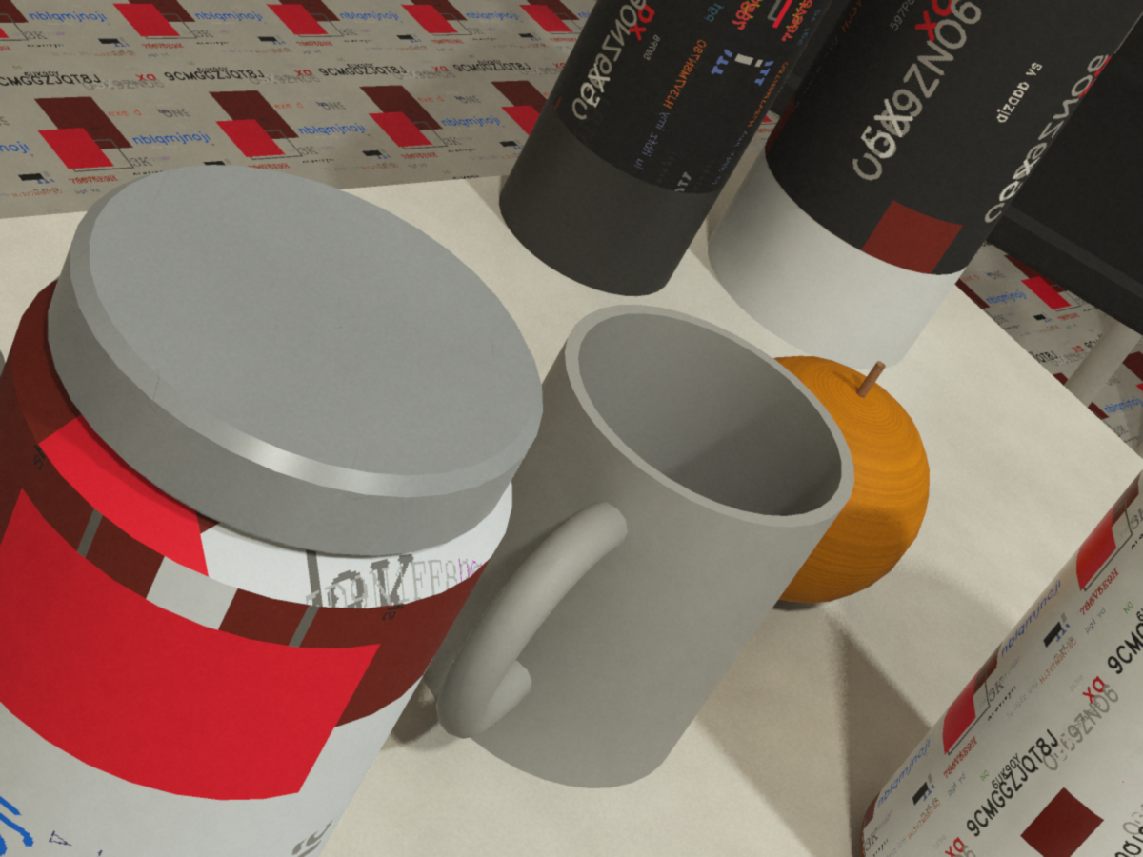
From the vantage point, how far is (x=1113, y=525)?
15.45 inches

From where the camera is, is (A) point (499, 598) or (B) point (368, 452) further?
(A) point (499, 598)

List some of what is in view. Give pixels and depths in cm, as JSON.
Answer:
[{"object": "mug", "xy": [641, 544], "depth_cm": 38.5}]

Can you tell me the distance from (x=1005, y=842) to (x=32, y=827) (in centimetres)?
21.1

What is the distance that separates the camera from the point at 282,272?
0.275 metres

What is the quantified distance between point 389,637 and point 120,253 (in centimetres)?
6.4

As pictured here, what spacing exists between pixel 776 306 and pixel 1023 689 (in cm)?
23.1

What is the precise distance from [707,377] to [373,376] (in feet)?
0.592

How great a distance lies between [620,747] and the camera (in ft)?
1.377

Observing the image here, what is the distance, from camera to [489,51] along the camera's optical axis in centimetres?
217.4

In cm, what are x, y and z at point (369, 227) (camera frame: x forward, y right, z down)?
(29.4, -3.1, -3.0)

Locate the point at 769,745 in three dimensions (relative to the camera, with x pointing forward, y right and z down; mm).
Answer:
(465, 47, 76)

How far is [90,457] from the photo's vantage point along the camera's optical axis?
0.835 ft

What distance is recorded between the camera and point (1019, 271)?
7.717 ft

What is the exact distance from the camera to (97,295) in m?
0.253

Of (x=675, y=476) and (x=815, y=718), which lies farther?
(x=815, y=718)

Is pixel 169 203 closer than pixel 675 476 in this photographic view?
Yes

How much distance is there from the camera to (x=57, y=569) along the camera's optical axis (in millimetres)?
260
